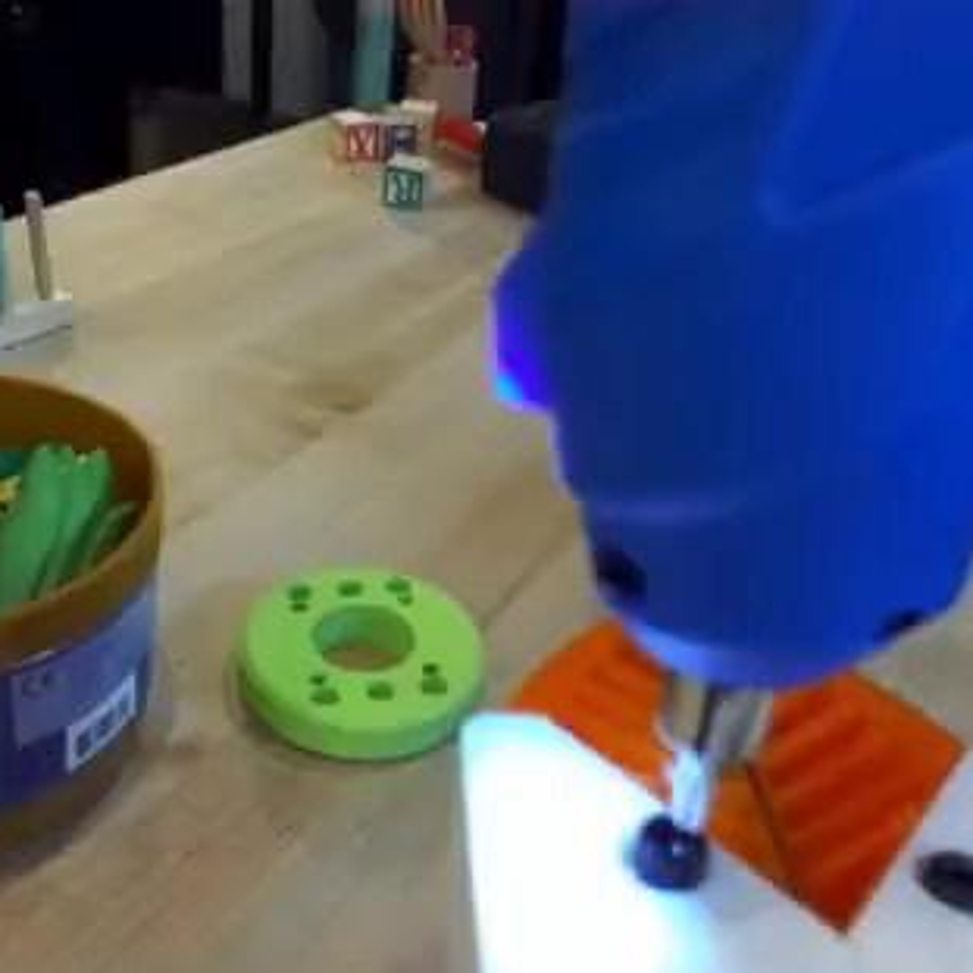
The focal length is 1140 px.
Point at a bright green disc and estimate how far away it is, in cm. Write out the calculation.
Pixel: (364, 646)
Edges: (239, 664), (480, 664)
Size in pixels = 480 - 239 = 241 px
Physical size ≈ 8.5 cm
Depth = focal length × physical size / size in pixels = 1140 × 8.5 / 241 = 40.2 cm
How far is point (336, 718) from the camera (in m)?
0.380
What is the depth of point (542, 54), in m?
1.712
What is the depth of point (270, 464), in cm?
53.8
